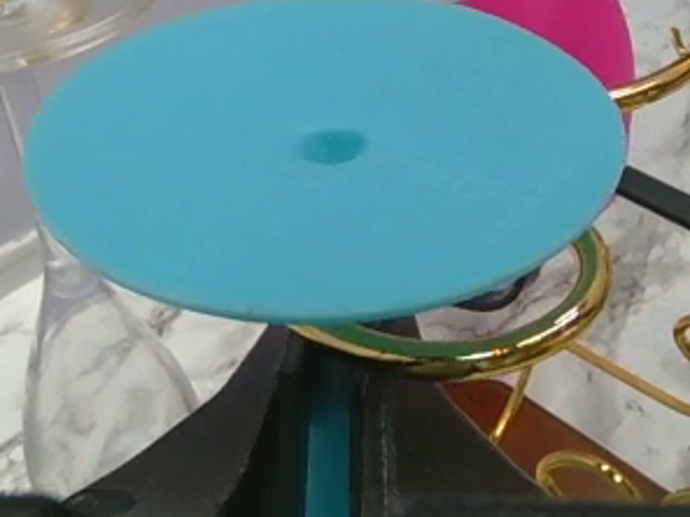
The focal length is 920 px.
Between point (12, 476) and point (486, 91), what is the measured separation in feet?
1.158

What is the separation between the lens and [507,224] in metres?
0.094

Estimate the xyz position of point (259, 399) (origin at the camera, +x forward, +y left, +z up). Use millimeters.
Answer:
(105, 10, -16)

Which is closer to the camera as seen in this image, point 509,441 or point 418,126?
point 418,126

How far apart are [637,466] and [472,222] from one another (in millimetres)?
335

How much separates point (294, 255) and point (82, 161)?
0.099 ft

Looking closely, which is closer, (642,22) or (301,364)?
(301,364)

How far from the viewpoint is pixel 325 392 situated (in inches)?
4.93

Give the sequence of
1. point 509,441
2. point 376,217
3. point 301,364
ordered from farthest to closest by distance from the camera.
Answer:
point 509,441
point 301,364
point 376,217

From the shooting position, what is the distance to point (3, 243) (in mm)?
524

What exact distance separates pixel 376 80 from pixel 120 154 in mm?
34

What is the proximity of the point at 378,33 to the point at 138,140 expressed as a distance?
0.130ft

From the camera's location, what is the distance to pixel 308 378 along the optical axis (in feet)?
0.407

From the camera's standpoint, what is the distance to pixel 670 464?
15.63 inches

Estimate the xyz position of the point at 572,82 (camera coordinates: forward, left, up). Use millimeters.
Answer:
(114, -29, 22)

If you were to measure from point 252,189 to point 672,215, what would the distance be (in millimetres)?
145

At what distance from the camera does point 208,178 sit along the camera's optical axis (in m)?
0.104

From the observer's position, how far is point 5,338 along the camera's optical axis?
0.466 meters

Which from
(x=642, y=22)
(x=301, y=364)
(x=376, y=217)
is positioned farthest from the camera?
(x=642, y=22)

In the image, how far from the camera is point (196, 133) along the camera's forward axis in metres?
0.110

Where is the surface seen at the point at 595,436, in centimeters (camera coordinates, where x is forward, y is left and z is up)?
(40.9, -11.3, -8.0)

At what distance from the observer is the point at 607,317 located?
0.460 metres
